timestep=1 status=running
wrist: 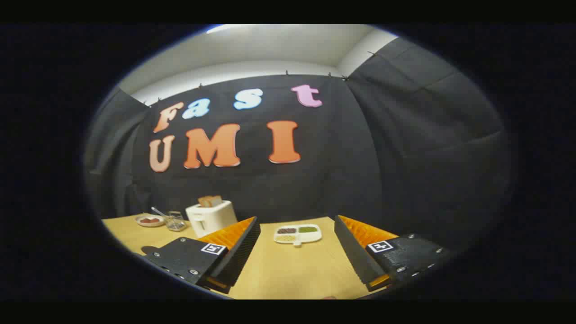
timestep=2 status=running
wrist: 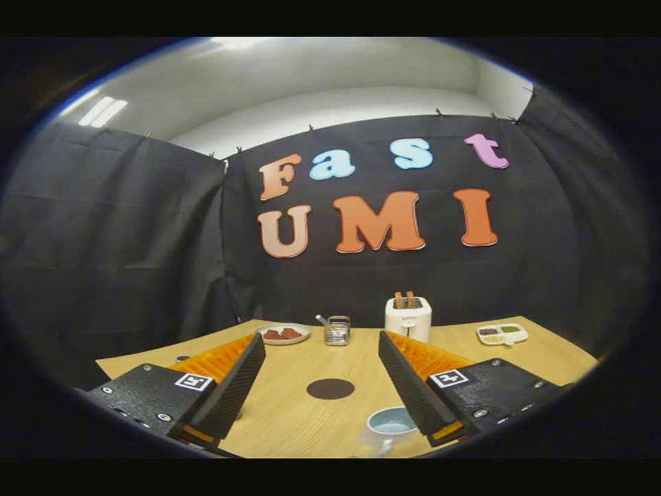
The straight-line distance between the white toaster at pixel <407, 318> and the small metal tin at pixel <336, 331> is 28.0 cm.
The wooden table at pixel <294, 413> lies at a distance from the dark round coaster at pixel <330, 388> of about 12.4 cm.
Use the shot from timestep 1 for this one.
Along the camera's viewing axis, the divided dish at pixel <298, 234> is 49.5 cm out.
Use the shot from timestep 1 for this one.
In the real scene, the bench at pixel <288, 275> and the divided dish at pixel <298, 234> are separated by 24.7 cm, point to point.
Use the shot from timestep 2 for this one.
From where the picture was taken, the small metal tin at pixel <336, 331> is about 74.8 cm away.
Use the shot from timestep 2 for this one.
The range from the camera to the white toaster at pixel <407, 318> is 57.9 cm.
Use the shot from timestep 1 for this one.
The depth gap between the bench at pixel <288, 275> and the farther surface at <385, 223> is 49.8 cm.
